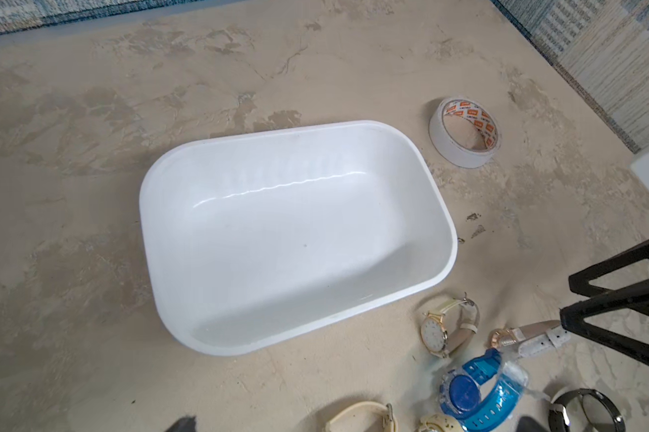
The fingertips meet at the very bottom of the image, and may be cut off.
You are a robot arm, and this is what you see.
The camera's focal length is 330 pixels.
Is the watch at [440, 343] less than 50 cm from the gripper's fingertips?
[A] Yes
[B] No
A
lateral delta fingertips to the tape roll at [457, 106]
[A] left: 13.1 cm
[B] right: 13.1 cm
B
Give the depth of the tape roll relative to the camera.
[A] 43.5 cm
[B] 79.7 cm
A
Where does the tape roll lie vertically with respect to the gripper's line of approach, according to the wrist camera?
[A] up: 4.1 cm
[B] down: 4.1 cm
A
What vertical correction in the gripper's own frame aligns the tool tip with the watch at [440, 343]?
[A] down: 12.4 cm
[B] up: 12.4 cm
A
